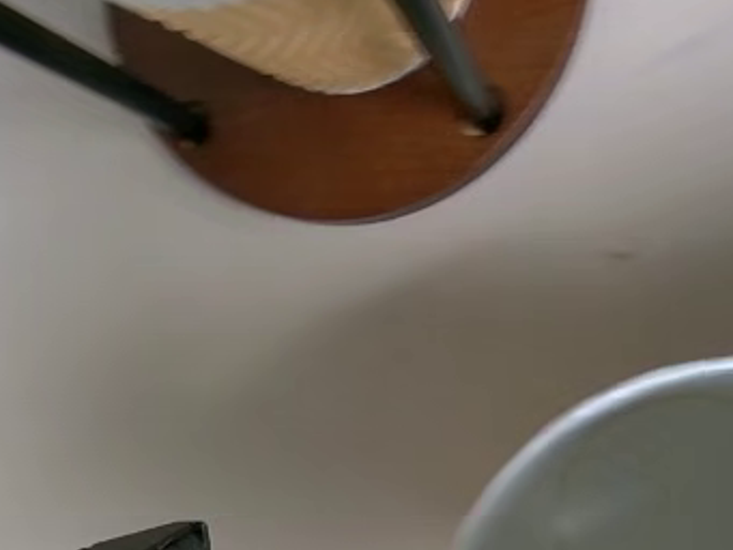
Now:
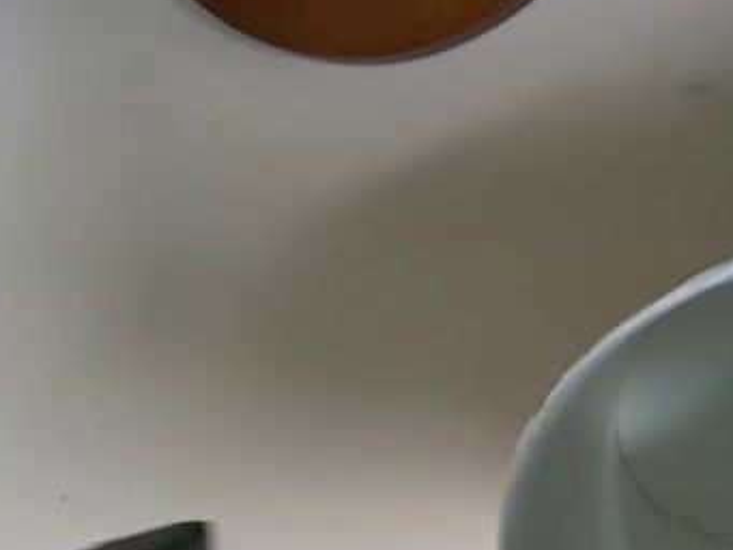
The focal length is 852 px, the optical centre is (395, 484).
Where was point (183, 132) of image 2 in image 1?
[171, 275]
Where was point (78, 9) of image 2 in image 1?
[84, 170]
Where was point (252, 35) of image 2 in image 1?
[236, 197]
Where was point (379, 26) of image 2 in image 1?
[346, 195]
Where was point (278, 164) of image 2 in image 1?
[254, 305]
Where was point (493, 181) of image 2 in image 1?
[443, 325]
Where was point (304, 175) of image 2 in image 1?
[277, 315]
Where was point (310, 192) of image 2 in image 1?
[282, 330]
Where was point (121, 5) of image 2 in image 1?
[122, 168]
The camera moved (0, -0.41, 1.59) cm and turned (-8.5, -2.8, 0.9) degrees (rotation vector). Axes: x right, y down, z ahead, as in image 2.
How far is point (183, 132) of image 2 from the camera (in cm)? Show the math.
Same point in image 1: (171, 275)
Lens distortion: small
With the camera's turn undone = (171, 275) rotated by (8.5, 2.8, -0.9) degrees = (201, 142)
Parallax in x = 201 - 183 = 18 px
Pixels from centre = 201 - 395 = -194 px
Depth = (focal length * move right - pixels from centre * move ahead) / parallax = (852 * 0 - (-194) * 1.59) / 18 = (0 - (-308.46)) / 18 = 308.46 / 18 = 17.1 cm
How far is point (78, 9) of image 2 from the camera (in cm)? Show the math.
Same point in image 1: (84, 170)
Lens distortion: too large to triangulate
Estimated depth ≈ 16.5 cm
